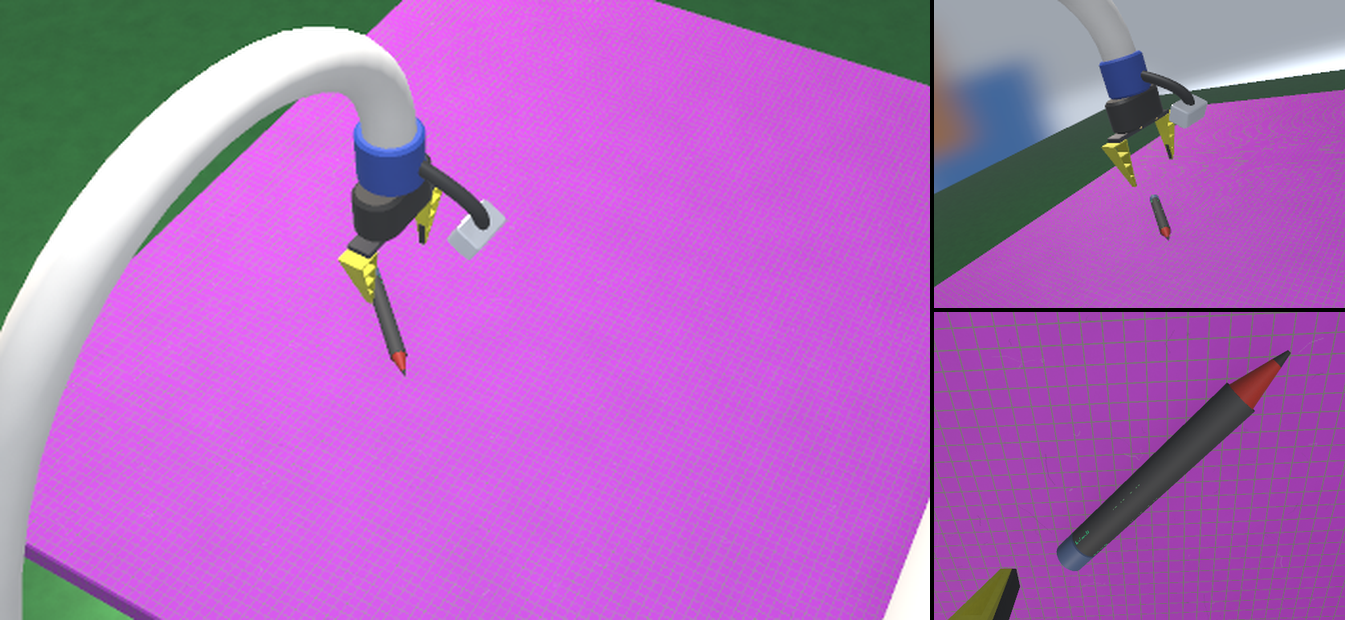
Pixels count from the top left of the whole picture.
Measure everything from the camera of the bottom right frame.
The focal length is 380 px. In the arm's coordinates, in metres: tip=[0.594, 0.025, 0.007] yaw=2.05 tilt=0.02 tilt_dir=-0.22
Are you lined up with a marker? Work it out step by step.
Marker: at (1169, 463)
Going straight down, the gripper lands at: (1163, 432)
Gap right in the image: about 0.002 m
Gap up in the image: about -0.008 m
Image right, in the arm's axes = (cos(yaw), sin(yaw)) = (cos(2.05), sin(2.05)) = (-0.461, 0.887)
Image up, in the arm's axes = (-sin(yaw), cos(yaw)) = (-0.887, -0.461)
Move = gap right * image right + gap up * image up = 0.002 * (-0.461, 0.887) + (-0.008) * (-0.887, -0.461) = (0.006, 0.005) m
Target = tip + move = (0.594, 0.025) + (0.006, 0.005) = (0.600, 0.030) m
Length of the move = sqrt(0.006^2 + 0.005^2) = 0.008 m
Lined up (within 0.02 m)? 0.008 < 0.02, so yes
